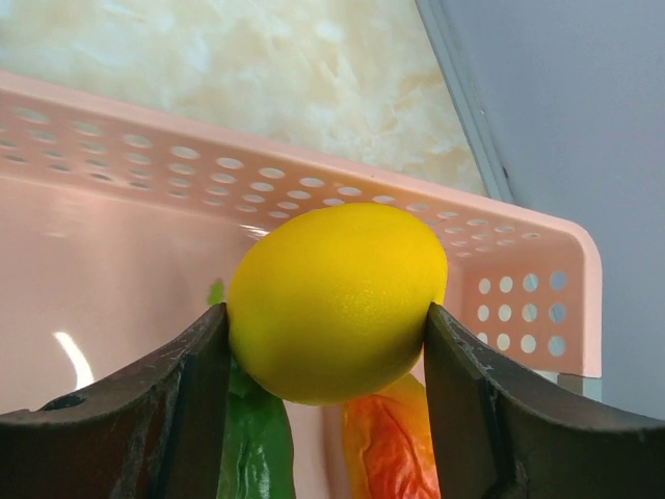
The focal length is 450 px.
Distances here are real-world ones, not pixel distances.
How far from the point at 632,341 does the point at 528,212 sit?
16.9cm

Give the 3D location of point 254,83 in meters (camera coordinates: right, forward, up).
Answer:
(-0.041, 0.237, 0.087)

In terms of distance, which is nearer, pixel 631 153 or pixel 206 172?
pixel 206 172

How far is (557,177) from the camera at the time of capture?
297 mm

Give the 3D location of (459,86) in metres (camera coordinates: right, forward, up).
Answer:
(0.084, 0.293, 0.107)

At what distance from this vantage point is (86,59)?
0.687 ft

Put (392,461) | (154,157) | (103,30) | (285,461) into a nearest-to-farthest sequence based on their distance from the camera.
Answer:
(285,461)
(154,157)
(392,461)
(103,30)

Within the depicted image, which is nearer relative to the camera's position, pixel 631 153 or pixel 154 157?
pixel 154 157

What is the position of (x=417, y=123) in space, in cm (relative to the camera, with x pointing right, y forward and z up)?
(5.1, 27.1, 7.6)

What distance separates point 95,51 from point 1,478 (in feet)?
0.707

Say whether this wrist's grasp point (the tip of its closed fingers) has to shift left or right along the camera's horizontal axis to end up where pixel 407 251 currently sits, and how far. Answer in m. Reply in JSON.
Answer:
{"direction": "right", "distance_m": 0.022}

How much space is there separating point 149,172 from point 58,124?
0.124ft

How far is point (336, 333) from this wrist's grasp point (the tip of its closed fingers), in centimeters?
3.0

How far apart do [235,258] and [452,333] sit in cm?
13.3

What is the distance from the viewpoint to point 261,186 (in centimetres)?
17.9

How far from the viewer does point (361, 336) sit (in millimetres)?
120

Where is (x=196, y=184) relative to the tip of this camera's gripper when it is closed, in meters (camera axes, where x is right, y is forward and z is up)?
(-0.055, 0.035, 0.048)

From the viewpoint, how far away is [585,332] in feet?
0.614

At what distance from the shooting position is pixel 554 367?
199 mm

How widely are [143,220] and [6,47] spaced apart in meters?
0.094

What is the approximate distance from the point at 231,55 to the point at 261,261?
0.152 metres

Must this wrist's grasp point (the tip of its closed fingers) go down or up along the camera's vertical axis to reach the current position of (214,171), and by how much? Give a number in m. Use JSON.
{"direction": "up", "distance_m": 0.051}

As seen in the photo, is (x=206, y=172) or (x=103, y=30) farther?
(x=103, y=30)

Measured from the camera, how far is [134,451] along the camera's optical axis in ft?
0.223

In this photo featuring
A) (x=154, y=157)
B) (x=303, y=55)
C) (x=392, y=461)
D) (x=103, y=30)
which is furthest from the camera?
(x=303, y=55)

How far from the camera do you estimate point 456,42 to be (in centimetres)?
30.1

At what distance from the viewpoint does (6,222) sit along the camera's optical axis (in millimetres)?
189
